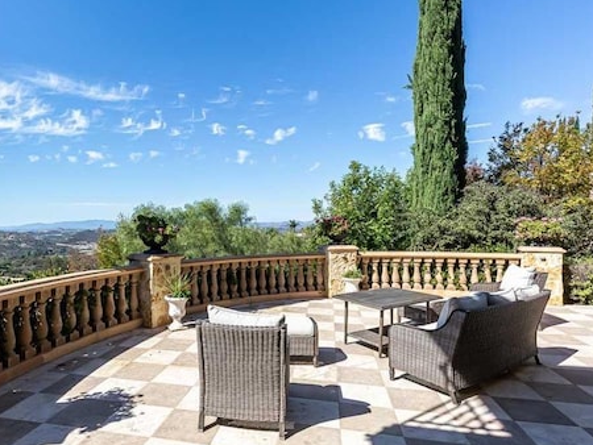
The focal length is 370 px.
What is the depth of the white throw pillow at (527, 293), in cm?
391.2
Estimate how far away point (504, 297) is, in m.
3.746
